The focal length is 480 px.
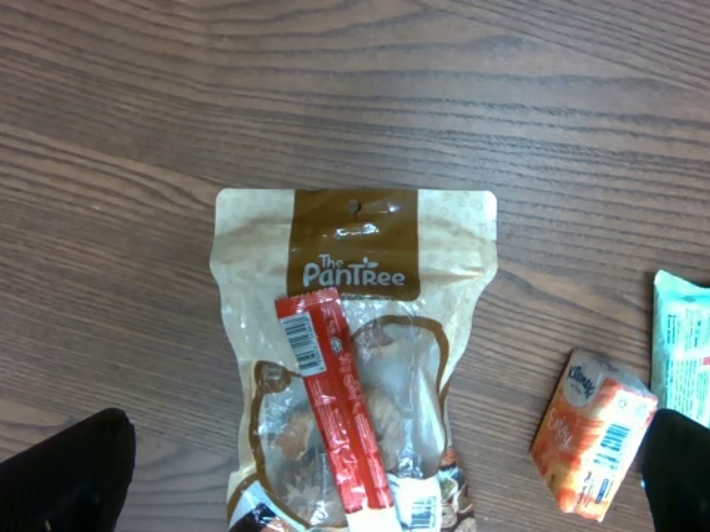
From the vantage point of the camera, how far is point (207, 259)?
28.1 cm

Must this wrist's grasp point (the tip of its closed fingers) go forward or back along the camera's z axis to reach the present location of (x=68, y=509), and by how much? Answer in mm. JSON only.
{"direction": "back", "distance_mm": 18}

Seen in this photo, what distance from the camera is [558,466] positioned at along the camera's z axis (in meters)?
0.25

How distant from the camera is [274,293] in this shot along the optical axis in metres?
0.26

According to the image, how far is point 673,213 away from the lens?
0.869 ft

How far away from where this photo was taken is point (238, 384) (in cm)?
29.3

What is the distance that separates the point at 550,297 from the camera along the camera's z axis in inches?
10.86

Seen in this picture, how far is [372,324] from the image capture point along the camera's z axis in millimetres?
255

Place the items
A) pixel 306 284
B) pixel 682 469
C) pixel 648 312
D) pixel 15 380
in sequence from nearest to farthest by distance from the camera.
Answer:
1. pixel 682 469
2. pixel 306 284
3. pixel 648 312
4. pixel 15 380

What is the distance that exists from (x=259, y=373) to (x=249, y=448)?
1.79 inches

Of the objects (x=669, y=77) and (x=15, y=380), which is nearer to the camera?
(x=669, y=77)

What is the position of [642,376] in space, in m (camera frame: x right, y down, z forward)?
(0.175, 0.067, 0.281)

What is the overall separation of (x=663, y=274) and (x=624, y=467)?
0.356 ft

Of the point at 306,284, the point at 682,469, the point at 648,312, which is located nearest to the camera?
the point at 682,469

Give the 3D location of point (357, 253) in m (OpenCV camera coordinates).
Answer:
(0.002, -0.007, 0.258)

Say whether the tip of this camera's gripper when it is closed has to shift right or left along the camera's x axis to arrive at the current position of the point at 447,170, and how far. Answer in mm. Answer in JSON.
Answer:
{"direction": "right", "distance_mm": 48}

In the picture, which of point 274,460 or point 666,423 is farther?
point 274,460

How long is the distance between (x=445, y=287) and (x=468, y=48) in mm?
130

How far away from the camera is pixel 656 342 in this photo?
0.874 feet

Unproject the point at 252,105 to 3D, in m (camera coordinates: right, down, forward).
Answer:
(-0.056, -0.088, 0.267)

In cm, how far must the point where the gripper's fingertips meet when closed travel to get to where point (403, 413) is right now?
17.8

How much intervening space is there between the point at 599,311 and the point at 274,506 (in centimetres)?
22.0

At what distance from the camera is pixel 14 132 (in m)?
0.28

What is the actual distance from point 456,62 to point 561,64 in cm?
5.8

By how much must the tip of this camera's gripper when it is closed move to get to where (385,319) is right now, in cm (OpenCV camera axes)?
(1.2, -0.5, 15.9)

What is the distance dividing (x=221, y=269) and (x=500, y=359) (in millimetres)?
169

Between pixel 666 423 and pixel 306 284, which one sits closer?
pixel 666 423
